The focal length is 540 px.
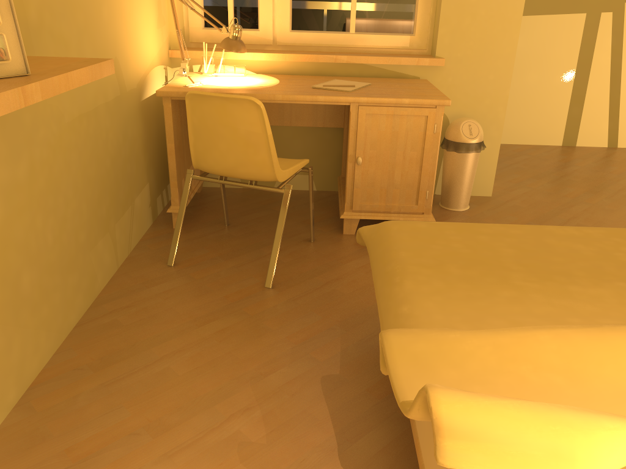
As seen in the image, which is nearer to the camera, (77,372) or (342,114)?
(77,372)

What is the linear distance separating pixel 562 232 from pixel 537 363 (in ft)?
2.83

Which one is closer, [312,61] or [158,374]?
[158,374]

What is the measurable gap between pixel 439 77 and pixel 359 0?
25.6 inches

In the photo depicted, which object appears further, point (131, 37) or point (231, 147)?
point (131, 37)

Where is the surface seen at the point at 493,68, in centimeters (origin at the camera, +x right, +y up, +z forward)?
(105, 97, 316)

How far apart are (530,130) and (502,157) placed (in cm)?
59

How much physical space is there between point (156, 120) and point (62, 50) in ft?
3.53

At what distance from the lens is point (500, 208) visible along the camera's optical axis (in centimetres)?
328

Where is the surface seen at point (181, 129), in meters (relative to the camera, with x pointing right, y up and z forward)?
(-0.68, 0.55, 2.81)

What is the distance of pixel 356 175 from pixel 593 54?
294cm

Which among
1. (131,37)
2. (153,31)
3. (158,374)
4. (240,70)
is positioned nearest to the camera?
(158,374)

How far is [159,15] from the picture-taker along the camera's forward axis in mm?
2931

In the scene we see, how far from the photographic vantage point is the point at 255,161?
228 cm

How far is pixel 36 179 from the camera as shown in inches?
67.3

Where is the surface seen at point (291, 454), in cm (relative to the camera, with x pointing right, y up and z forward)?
(-6, -60, 149)

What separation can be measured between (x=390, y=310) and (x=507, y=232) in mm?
656

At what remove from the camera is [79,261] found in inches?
80.5

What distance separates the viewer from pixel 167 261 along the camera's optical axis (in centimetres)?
248

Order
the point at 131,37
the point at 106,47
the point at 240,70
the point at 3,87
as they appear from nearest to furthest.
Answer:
1. the point at 3,87
2. the point at 106,47
3. the point at 131,37
4. the point at 240,70

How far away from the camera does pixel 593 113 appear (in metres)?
4.63

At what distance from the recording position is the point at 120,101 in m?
2.40

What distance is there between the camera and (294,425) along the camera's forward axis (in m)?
1.59
